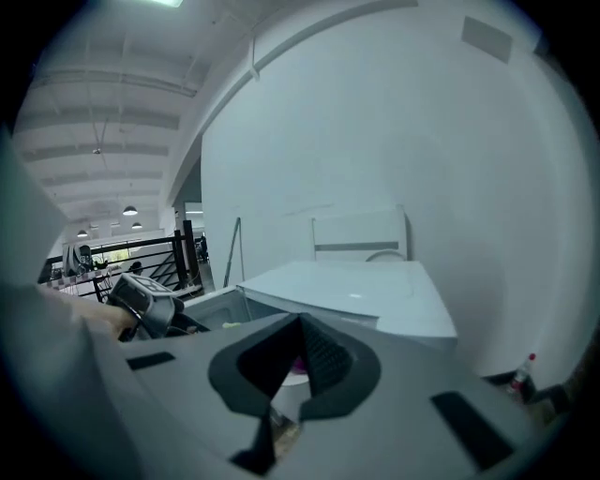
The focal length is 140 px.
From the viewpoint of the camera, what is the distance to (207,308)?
0.914 ft

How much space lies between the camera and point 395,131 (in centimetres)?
36.1

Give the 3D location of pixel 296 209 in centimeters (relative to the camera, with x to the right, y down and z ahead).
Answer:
(-2.4, -14.8, 63.7)

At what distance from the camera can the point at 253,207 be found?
814 mm

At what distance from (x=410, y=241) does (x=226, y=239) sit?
1169 mm

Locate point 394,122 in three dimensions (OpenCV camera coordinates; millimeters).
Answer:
(322, -417, 354)

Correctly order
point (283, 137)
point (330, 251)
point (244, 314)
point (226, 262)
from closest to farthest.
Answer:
point (244, 314) → point (330, 251) → point (283, 137) → point (226, 262)

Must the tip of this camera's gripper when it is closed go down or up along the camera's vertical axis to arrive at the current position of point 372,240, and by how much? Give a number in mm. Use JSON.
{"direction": "up", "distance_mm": 57}

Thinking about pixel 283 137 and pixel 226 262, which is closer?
pixel 283 137

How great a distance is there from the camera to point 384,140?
0.388m

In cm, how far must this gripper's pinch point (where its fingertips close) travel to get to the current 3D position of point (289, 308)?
17.4

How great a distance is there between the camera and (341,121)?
45.7 centimetres

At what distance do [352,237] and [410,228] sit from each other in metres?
0.198

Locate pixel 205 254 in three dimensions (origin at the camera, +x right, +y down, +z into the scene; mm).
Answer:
(-3994, 529, 5223)

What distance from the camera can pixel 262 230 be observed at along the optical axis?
794 mm

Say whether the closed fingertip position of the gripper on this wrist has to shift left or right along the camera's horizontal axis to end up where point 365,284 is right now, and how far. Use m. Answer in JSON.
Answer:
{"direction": "right", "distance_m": 0.137}

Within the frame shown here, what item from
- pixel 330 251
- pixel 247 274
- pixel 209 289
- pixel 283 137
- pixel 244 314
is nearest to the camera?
pixel 244 314

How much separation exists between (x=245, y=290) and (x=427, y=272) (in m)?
0.562

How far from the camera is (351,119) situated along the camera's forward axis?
0.435 meters

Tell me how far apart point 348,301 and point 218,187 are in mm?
1279

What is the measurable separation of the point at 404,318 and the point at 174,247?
137.14 inches

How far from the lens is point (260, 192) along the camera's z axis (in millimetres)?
767

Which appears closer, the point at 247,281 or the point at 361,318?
the point at 361,318

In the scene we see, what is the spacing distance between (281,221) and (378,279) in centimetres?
53.0

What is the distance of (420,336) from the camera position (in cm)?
11.4

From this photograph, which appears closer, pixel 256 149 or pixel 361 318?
pixel 361 318

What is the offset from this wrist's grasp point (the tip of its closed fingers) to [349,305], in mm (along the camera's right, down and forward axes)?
(82, 47, 101)
